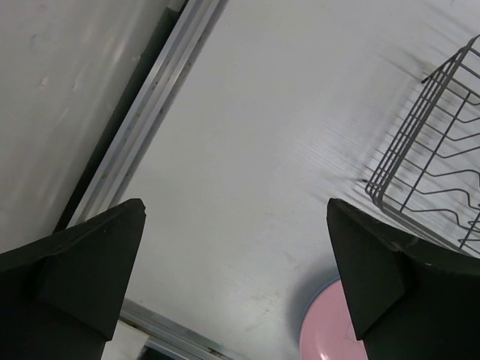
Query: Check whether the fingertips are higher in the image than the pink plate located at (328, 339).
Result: yes
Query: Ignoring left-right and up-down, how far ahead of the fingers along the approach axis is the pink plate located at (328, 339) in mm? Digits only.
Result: 19
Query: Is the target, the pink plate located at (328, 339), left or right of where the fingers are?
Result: right
